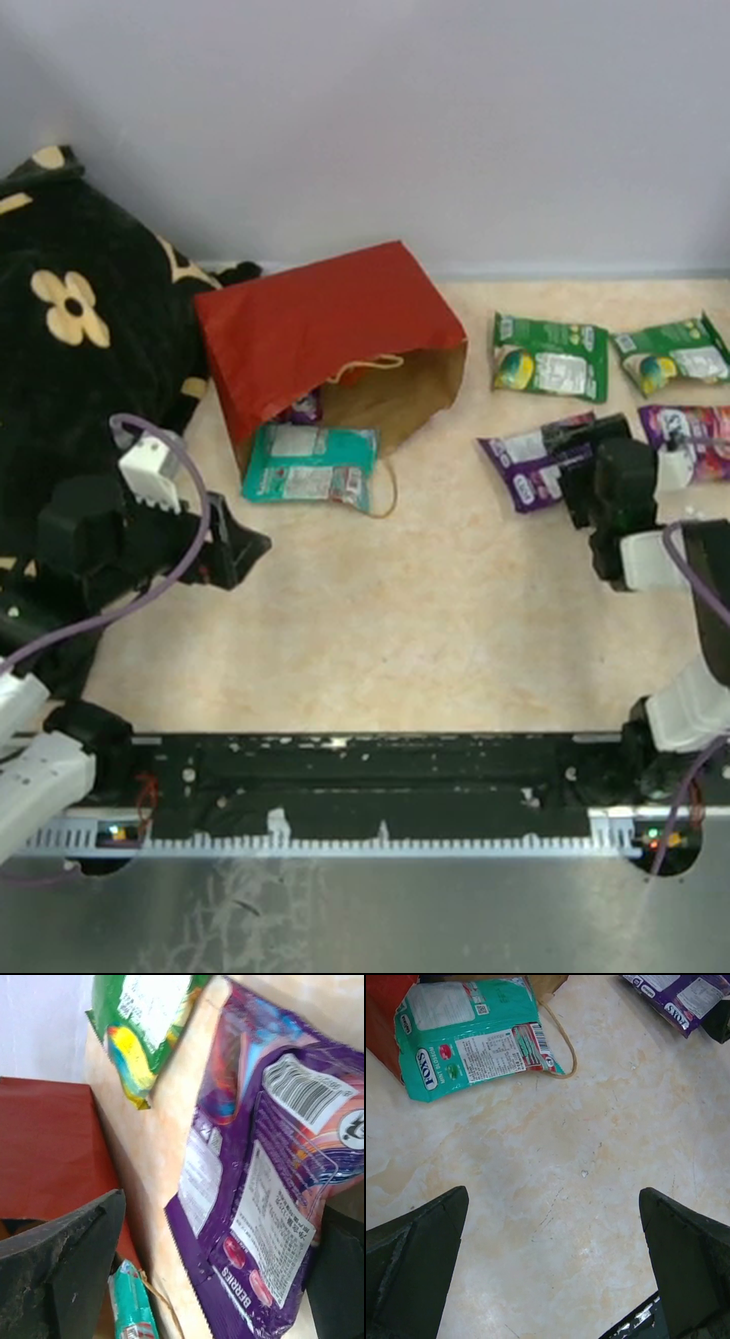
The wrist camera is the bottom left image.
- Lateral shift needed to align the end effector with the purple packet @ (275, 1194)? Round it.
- 3 cm to the right
